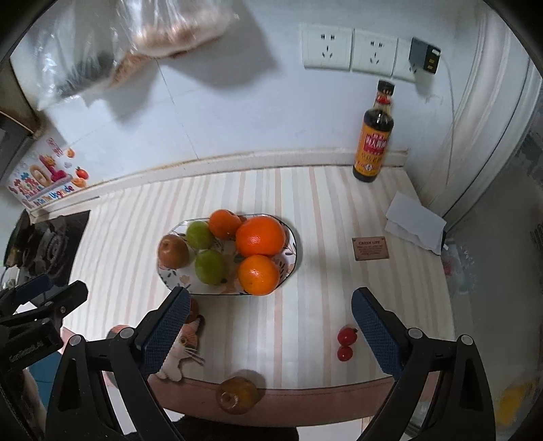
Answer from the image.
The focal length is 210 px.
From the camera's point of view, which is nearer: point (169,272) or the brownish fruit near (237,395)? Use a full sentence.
Between point (169,272) and the brownish fruit near (237,395), the lens is nearest to the brownish fruit near (237,395).

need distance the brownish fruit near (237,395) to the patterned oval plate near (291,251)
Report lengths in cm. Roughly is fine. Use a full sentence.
As the crow flies, the brownish fruit near (237,395) to the patterned oval plate near (291,251) is 26 centimetres.

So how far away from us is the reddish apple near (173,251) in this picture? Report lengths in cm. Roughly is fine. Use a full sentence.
Looking through the camera, the reddish apple near (173,251) is about 34 centimetres away.

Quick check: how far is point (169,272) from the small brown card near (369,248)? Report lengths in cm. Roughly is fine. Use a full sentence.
The direct distance between point (169,272) and the small brown card near (369,248) works out to 39 centimetres.

